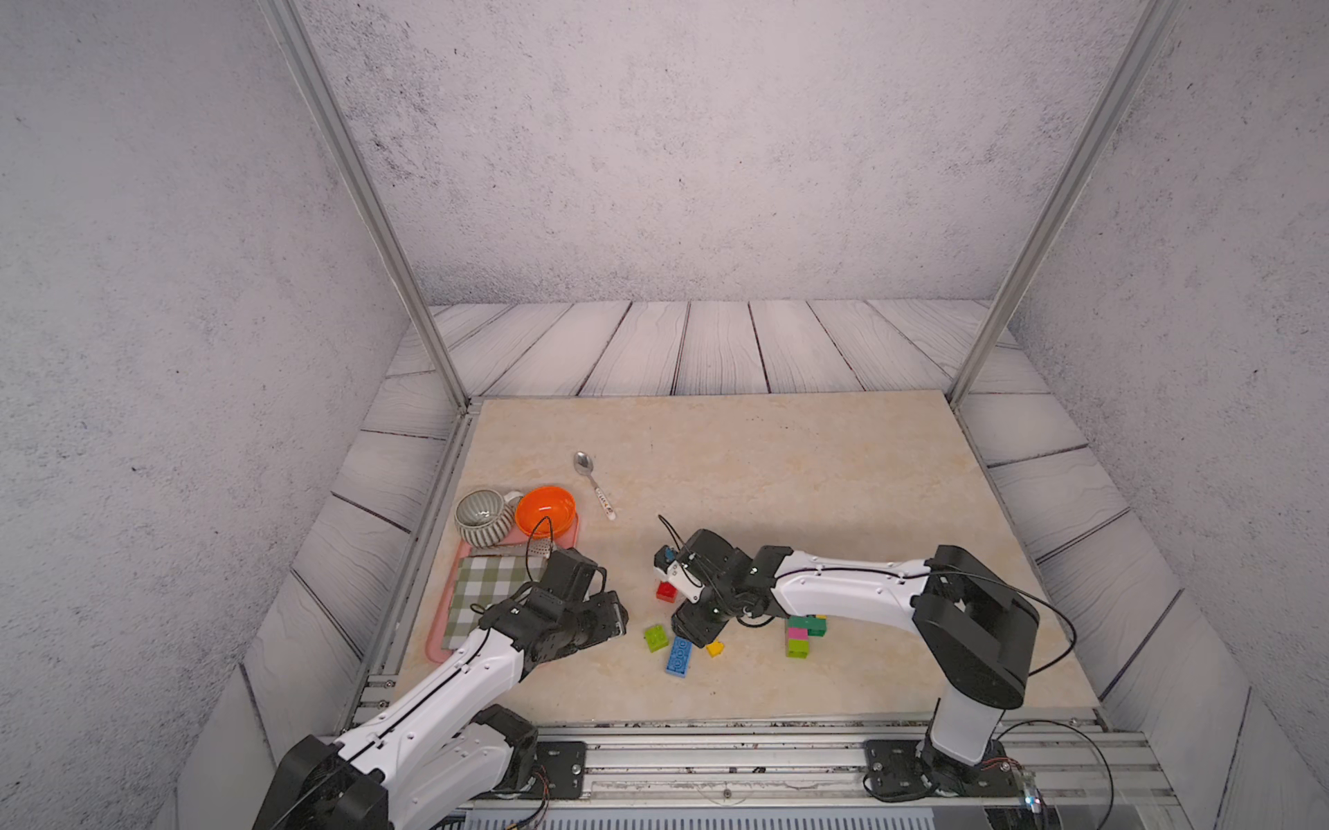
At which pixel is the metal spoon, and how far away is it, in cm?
(583, 460), 109.5 cm
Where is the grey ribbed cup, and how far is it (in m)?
(484, 518), 1.018 m
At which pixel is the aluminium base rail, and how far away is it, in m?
(727, 756), 0.769 m
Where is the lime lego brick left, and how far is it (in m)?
(657, 638), 0.859 m
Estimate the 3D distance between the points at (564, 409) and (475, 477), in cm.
25.6
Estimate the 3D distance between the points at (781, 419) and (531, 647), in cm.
78.0
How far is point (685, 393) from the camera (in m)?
1.274
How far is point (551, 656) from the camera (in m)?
0.630
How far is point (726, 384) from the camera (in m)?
1.251
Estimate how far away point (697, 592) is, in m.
0.777
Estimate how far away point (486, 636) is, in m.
0.557
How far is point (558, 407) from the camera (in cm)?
123.9
